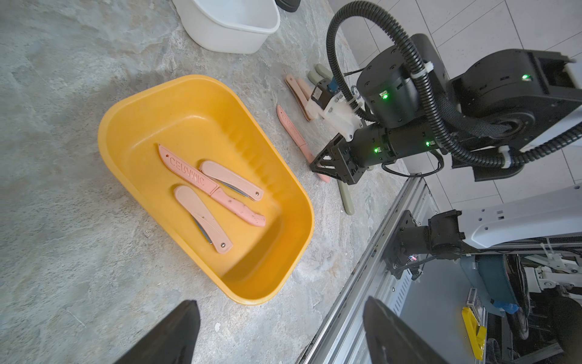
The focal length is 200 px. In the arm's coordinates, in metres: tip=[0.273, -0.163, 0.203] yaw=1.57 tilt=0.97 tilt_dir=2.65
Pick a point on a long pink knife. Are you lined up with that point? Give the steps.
Long pink knife: pixel (291, 129)
Spot straight below the gripper: (193, 283)
Gap right in the image ≈ 0.140 m
Gap up in the image ≈ 0.249 m
Image right, in the arm's axes = (cos(yaw), sin(yaw)) = (cos(1.57), sin(1.57)) = (0.001, 1.000)
Image up, in the arm's axes = (-sin(yaw), cos(yaw)) = (-1.000, 0.001)
Move = gap right · image right + gap up · image up = 0.140 · (0.001, 1.000) + 0.249 · (-1.000, 0.001) = (-0.249, 0.140) m
Goal = tip + move = (0.273, -0.163) + (-0.249, 0.140) = (0.024, -0.023) m
Distance to move = √((-0.249)² + 0.140²) = 0.286 m
Lined up (within 0.02 m)? 0.286 ≥ 0.02, so no
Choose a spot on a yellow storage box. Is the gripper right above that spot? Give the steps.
Yellow storage box: pixel (104, 136)
Spot straight below the gripper: (193, 283)
Gap right in the image ≈ -0.102 m
Gap up in the image ≈ 0.116 m
Image right, in the arm's axes = (cos(yaw), sin(yaw)) = (cos(1.57), sin(1.57)) = (0.001, 1.000)
Image up, in the arm's axes = (-sin(yaw), cos(yaw)) = (-1.000, 0.001)
Move = gap right · image right + gap up · image up = -0.102 · (0.001, 1.000) + 0.116 · (-1.000, 0.001) = (-0.116, -0.102) m
Goal = tip + move = (0.273, -0.163) + (-0.116, -0.102) = (0.157, -0.265) m
Distance to move = √((-0.116)² + (-0.102)²) = 0.154 m
Lined up (within 0.02 m)? 0.154 ≥ 0.02, so no
